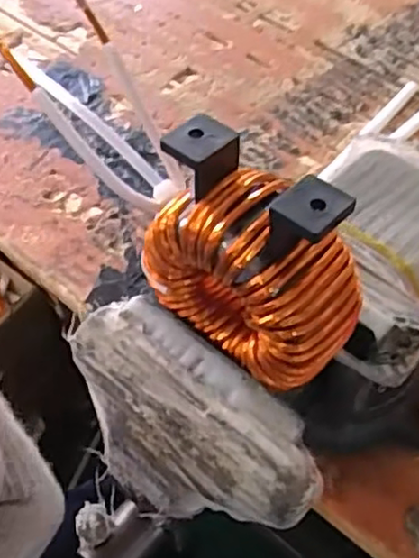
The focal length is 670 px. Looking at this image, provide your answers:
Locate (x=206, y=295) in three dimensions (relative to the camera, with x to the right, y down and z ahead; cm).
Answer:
(-0.1, 0.6, 25.7)

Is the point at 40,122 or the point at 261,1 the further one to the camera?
the point at 261,1

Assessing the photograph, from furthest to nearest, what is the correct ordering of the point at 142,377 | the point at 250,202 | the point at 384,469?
the point at 384,469 > the point at 142,377 > the point at 250,202

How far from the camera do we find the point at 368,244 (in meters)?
0.297

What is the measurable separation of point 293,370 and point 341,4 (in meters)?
0.505

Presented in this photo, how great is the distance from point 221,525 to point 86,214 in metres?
0.581

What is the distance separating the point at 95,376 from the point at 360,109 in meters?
0.372

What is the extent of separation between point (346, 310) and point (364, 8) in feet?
1.633

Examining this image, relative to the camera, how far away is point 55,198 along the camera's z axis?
47.4 cm

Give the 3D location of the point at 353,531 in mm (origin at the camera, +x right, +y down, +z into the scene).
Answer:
(72, 126, 336)

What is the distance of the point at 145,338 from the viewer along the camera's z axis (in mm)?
255

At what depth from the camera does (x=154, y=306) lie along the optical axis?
259mm

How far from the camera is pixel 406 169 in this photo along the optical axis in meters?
0.327

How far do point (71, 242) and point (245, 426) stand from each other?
253 millimetres

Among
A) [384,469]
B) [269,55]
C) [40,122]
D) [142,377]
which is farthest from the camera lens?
[269,55]

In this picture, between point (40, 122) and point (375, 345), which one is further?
point (40, 122)

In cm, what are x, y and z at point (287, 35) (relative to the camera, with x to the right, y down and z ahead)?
(7.1, -22.1, 59.7)

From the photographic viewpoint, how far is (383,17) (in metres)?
0.624

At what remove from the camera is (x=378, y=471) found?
35.4 centimetres

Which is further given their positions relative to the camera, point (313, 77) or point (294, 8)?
point (294, 8)

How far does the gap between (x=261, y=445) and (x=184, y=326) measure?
0.054 metres

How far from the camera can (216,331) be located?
10.11 inches

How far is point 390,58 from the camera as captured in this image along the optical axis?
58.0cm
